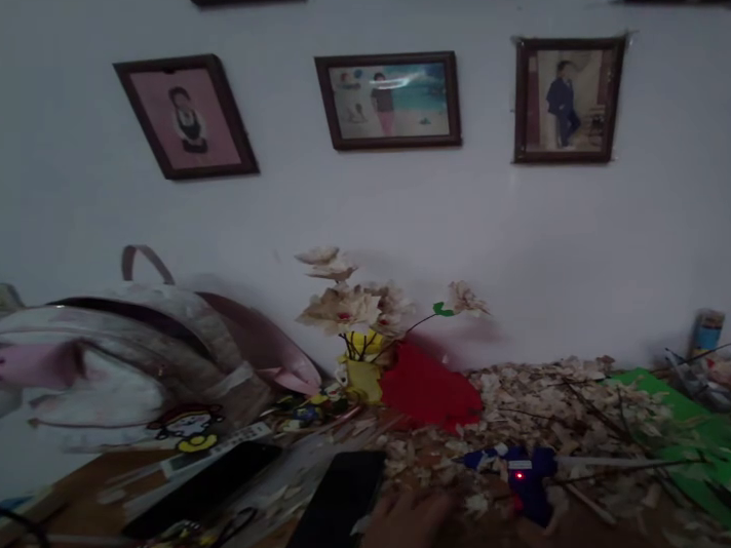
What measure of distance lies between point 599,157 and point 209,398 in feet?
2.512

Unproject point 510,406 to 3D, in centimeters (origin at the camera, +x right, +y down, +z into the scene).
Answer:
(22.8, 29.3, 46.1)

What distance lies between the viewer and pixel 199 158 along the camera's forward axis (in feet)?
2.201

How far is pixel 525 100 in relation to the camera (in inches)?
18.49

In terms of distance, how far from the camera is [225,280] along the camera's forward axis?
2.499ft

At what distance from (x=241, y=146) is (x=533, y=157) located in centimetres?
46.5

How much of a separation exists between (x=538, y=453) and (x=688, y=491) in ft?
0.734

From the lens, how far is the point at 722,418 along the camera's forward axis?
312 mm

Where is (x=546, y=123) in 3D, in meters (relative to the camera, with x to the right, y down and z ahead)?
(0.269, -0.308, 0.463)

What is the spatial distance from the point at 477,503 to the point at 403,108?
2.183 ft

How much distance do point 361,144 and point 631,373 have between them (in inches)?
27.94

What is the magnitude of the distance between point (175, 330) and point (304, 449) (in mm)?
321

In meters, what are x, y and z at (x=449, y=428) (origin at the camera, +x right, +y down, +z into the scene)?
(0.115, 0.302, 0.432)

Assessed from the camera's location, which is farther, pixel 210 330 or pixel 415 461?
pixel 210 330

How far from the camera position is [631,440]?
32.1 centimetres

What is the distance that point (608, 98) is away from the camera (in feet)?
1.393

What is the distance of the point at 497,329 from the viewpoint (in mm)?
595

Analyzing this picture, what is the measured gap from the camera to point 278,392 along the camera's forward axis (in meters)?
0.675

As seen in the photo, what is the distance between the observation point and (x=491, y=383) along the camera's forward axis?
534mm
